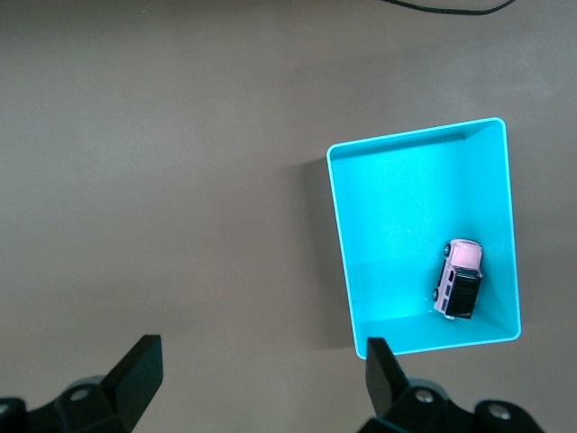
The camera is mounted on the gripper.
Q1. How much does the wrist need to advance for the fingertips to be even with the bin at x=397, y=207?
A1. 38.4 centimeters

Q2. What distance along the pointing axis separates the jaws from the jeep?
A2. 32.0 centimeters

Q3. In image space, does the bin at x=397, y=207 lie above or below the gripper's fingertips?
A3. Above

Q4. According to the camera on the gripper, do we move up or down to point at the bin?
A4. Up

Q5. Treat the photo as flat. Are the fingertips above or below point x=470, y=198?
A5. Below

